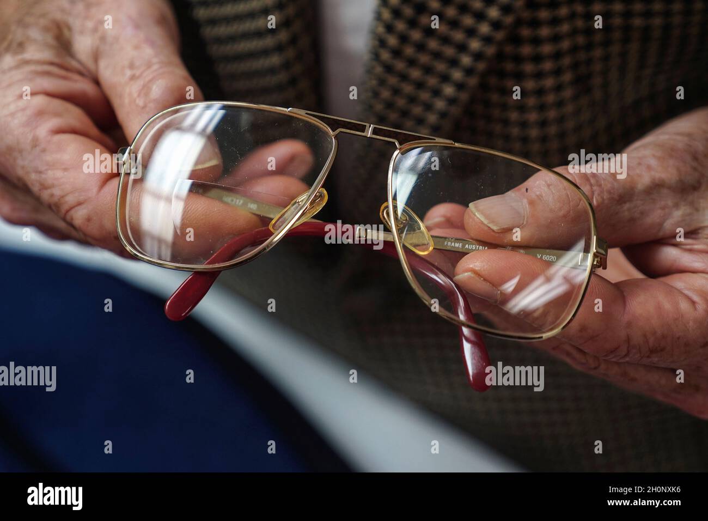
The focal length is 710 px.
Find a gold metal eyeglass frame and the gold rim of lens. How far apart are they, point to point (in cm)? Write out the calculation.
Gold metal eyeglass frame: at (389, 218), depth ~ 20.3 cm
Gold rim of lens: at (262, 246), depth ~ 19.6 cm
Difference in the image plane ~ 3.6 cm
Depth difference = 20.3 - 19.6 = 0.7 cm
Distance = sqrt(difference in the image plane**2 + depth difference**2) = sqrt(3.6**2 + 0.7**2) = 3.7 cm
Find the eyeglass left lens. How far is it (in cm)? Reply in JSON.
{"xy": [216, 179], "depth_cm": 20.1}
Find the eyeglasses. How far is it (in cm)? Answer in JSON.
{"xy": [428, 216], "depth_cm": 20.3}
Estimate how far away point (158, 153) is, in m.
0.201
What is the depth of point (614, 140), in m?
0.256
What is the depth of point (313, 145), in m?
0.208
